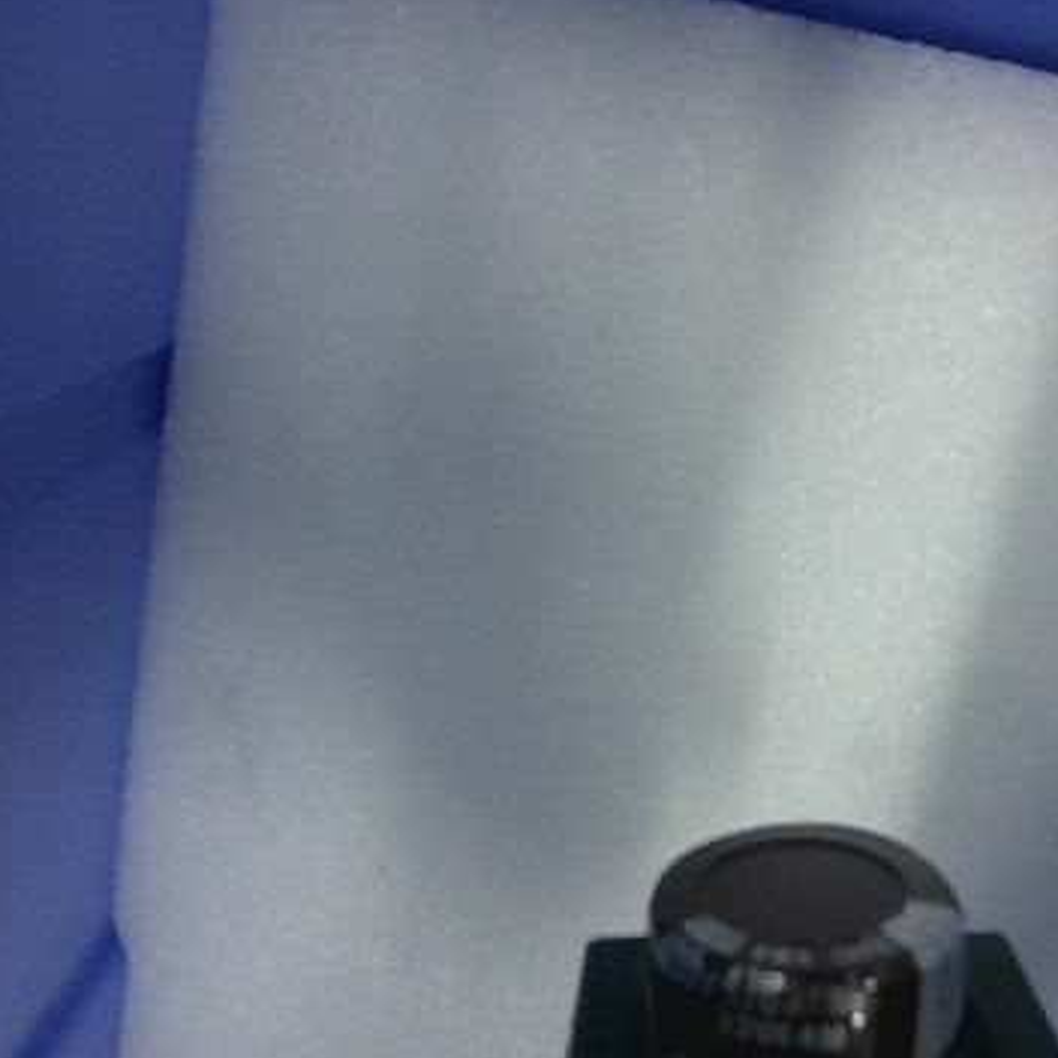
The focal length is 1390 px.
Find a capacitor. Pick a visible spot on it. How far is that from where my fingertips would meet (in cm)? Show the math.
Where the fingertips would meet: pixel (797, 1018), depth ≈ 16.0 cm
Capacitor: pixel (810, 942), depth ≈ 12.9 cm
Forward = object depth − fingertip depth = 12.9 − 16.0 = -3.1 cm
Right of the fingertips ≈ -0.1 cm
Down from the fingertips ≈ -1.8 cm
Total distance = √(forward² + right² + down²) = √((-3.1)² + (-0.1)² + (-1.8)²) = 3.6 cm
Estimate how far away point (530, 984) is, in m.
0.226
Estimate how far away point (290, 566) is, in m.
0.207
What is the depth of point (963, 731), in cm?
21.6
